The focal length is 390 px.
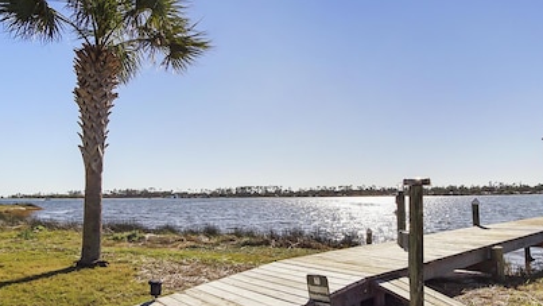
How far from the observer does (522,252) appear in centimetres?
1680

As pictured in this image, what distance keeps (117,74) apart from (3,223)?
65.6ft

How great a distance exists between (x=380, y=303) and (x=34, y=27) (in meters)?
9.62

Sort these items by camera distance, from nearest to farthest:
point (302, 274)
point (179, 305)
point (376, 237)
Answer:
point (179, 305) → point (302, 274) → point (376, 237)

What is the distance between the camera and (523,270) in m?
10.8

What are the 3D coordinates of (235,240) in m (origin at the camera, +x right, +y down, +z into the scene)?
(-1.73, 4.22, 18.63)

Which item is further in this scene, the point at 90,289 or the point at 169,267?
the point at 169,267

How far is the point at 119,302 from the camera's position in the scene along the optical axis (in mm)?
6545

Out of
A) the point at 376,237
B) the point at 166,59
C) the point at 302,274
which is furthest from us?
the point at 376,237

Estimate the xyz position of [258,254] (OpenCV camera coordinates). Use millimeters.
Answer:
(-474, 3594, 13751)

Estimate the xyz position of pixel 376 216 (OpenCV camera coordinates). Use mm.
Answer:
(13296, 8130, 49535)

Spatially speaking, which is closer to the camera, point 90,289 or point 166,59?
point 90,289

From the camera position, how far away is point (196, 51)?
1094 centimetres

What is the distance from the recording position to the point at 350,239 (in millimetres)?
18730

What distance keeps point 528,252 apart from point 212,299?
11882mm

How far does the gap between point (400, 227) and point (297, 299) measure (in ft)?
24.1

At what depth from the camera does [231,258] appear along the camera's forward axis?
11652 millimetres

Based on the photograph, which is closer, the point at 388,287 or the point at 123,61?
the point at 388,287

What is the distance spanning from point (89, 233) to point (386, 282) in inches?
277

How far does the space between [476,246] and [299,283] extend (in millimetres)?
5522

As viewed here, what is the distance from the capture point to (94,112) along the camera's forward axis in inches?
384

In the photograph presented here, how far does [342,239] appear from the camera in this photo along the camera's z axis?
19241 mm

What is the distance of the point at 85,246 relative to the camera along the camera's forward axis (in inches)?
377
